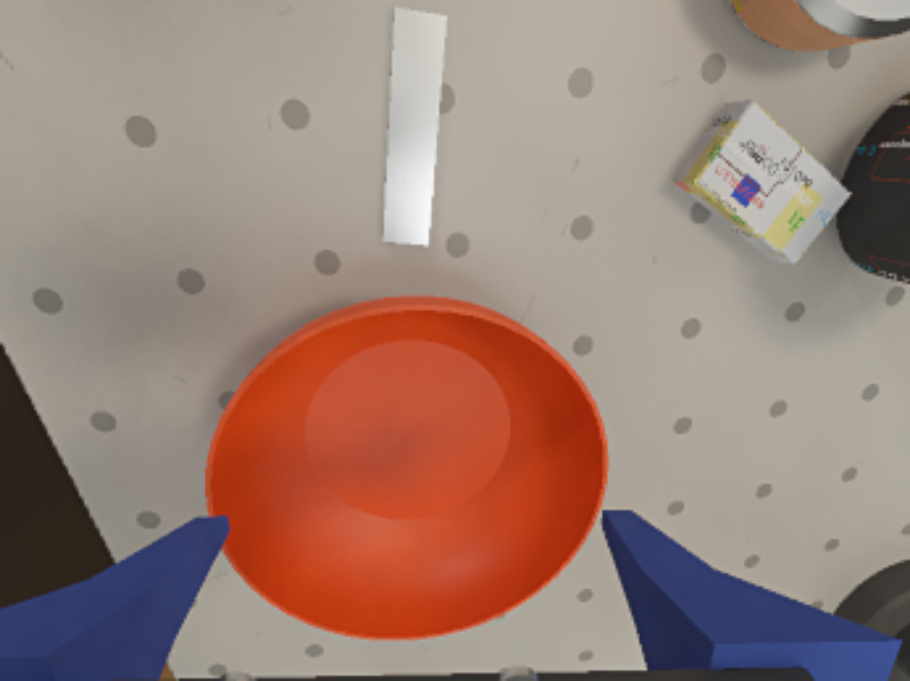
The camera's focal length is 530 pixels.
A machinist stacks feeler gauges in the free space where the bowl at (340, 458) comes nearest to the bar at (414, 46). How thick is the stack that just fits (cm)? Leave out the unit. 2.3
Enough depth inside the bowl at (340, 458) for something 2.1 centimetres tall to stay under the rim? Yes.
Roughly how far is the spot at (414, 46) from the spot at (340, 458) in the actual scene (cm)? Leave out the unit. 15.2
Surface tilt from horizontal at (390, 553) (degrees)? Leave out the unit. 43
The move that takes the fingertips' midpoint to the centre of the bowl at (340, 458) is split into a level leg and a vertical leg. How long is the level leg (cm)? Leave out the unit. 3.3
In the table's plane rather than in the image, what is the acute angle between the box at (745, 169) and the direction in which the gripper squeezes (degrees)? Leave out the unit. 33
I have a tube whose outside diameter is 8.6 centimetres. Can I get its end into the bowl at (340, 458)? Yes.
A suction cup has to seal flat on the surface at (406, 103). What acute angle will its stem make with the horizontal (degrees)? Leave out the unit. 90
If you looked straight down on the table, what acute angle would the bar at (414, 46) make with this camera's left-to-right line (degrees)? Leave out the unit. 84
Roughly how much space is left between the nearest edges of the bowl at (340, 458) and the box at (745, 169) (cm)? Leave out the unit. 7.6
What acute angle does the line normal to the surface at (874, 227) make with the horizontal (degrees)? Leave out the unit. 0
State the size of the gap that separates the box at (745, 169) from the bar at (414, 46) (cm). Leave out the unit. 8.9
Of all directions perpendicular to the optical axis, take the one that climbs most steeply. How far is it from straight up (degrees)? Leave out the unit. 69
